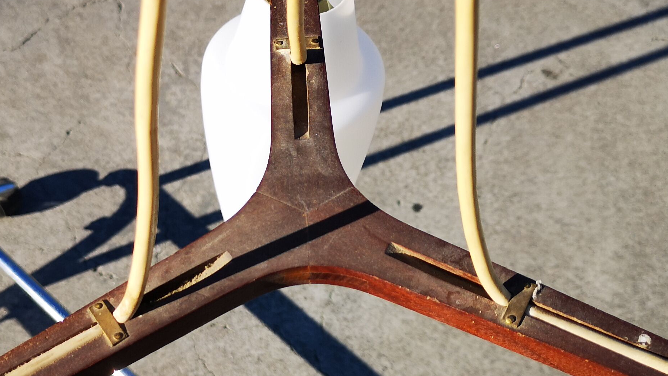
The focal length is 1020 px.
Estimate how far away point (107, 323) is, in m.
0.43
